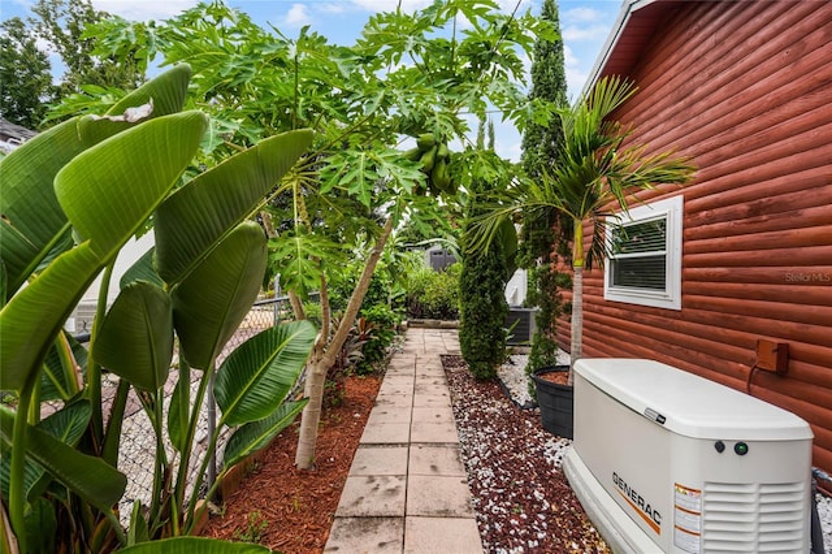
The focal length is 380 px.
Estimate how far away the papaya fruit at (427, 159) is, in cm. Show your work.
Edge pixels: (435, 144), (426, 174)
Physical span ~ 16.8 cm
Span in the image = sqrt((435 - 426)**2 + (174 - 144)**2) = 31 px
Distance = focal length * physical span / span in the image = 380 * 16.8 / 31 = 205.9 cm
